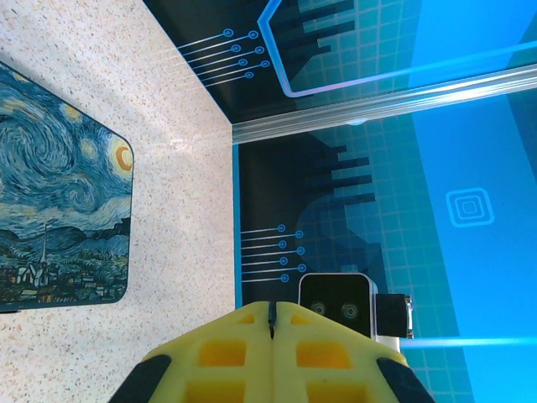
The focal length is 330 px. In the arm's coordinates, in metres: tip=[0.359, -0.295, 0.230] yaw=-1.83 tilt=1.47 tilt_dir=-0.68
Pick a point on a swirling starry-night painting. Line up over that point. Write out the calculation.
Swirling starry-night painting: at (59, 193)
Spot straight below the gripper: left of the picture
Gap right in the picture ≈ 0.023 m
Gap up in the picture ≈ 0.093 m
Picture right, in the arm's axes = (cos(yaw), sin(yaw)) = (cos(-1.83), sin(-1.83)) = (-0.256, -0.967)
Picture up, in the arm's axes = (-sin(yaw), cos(yaw)) = (0.967, -0.256)
Move = gap right × picture right + gap up × picture up = 0.023 × (-0.256, -0.967) + 0.093 × (0.967, -0.256) = (0.084, -0.046) m
Goal = tip + move = (0.359, -0.295) + (0.084, -0.046) = (0.443, -0.341) m
Length of the move = √(0.084² + (-0.046)²) = 0.096 m
Lined up before moving (within 0.02 m)? 0.096 ≥ 0.02, so no
